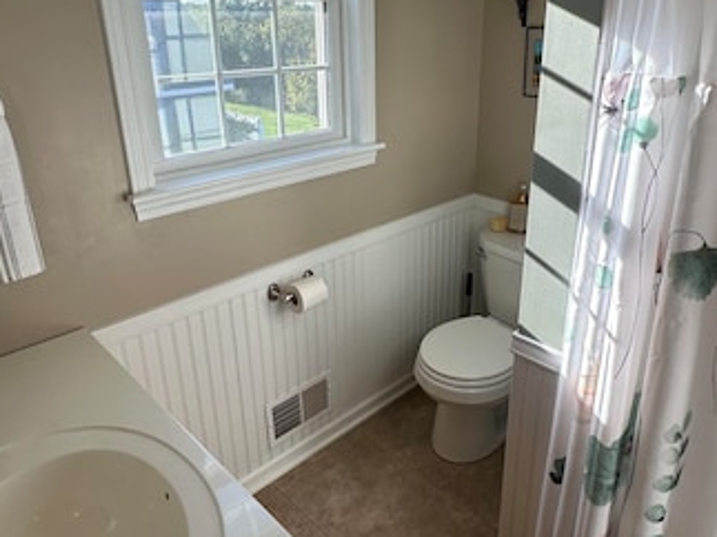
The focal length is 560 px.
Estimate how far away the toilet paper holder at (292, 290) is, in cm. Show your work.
Opposite edges: (266, 293), (313, 275)
Actual span ≈ 16.2 cm
Apparent span = √((313 − 266)² + (293 − 275)²) = 50 px
Distance from the camera = focal length × actual span ÷ apparent span = 560 × 16.2 ÷ 50 = 181.4 cm
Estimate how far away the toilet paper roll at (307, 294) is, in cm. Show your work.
Opposite edges: (285, 296), (328, 296)
Actual span ≈ 13.9 cm
Apparent span = 328 − 285 = 43 px
Distance from the camera = focal length × actual span ÷ apparent span = 560 × 13.9 ÷ 43 = 181.0 cm
